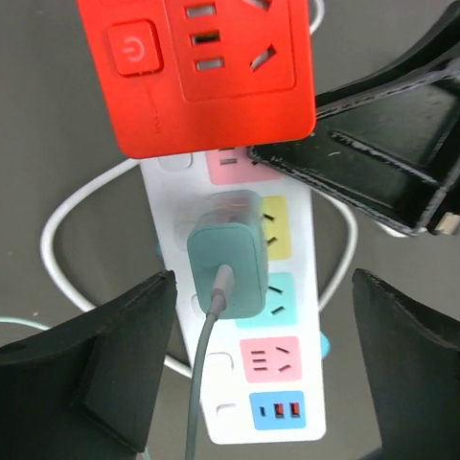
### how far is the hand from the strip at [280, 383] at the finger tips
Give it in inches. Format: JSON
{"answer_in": 4.2}

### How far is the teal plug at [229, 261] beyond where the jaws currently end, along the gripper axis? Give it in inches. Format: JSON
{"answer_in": 0.2}

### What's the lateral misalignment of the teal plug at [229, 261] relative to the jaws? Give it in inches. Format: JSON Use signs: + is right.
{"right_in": -0.5}

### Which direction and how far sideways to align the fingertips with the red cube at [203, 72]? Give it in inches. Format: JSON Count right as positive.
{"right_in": -0.6}

